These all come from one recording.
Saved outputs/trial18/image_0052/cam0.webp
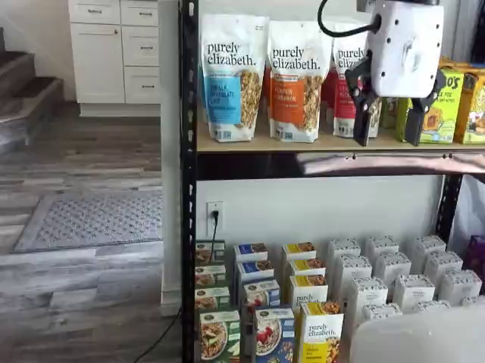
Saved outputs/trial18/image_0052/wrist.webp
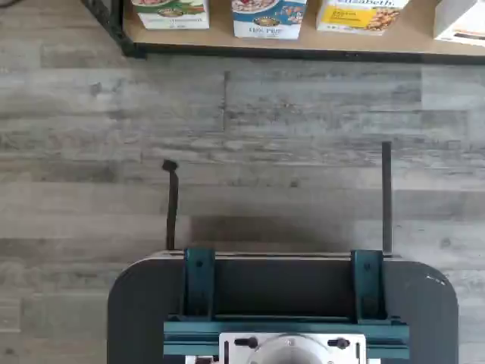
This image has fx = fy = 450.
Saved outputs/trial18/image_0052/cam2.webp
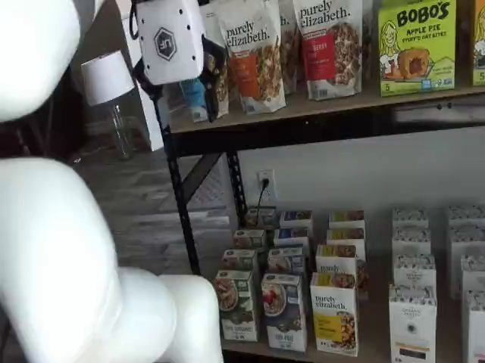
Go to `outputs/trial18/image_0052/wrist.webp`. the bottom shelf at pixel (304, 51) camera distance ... 92.9 centimeters
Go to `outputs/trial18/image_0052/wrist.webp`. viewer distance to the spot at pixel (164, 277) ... 65.7 centimeters
